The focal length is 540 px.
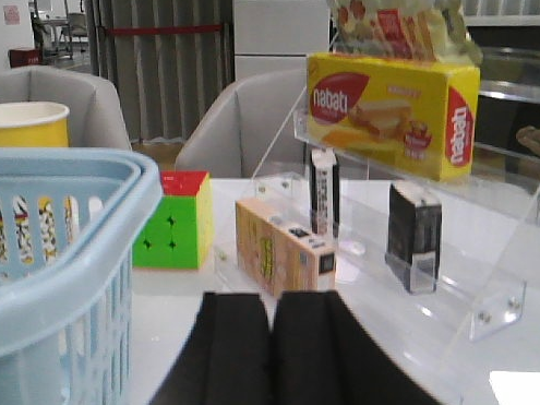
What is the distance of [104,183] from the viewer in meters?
0.395

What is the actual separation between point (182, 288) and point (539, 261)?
16.42 inches

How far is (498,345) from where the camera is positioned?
19.45 inches

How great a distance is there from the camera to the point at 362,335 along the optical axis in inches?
3.69

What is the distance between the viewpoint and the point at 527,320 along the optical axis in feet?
1.744

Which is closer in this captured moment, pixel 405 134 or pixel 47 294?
pixel 47 294

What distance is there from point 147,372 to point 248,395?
0.410 m

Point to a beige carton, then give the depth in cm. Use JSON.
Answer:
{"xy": [282, 245], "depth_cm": 51.3}

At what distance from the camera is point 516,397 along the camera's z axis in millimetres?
430

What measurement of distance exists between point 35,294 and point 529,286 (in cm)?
53.3

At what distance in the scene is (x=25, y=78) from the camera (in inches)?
44.14

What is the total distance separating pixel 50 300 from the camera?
216 millimetres

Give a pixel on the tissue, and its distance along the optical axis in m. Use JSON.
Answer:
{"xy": [415, 236], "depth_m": 0.415}

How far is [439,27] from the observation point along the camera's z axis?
1.421ft

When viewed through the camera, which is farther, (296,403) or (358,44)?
(358,44)

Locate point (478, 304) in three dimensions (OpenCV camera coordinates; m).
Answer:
(0.138, 0.067, 0.363)

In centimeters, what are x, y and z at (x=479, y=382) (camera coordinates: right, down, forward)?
(17.0, 14.6, 44.6)

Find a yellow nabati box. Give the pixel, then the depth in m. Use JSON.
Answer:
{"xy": [393, 114], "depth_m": 0.478}

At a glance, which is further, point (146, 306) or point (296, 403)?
point (146, 306)

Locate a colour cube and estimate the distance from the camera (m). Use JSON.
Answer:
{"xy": [175, 219], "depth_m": 0.600}

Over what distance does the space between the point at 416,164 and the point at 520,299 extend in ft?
0.458
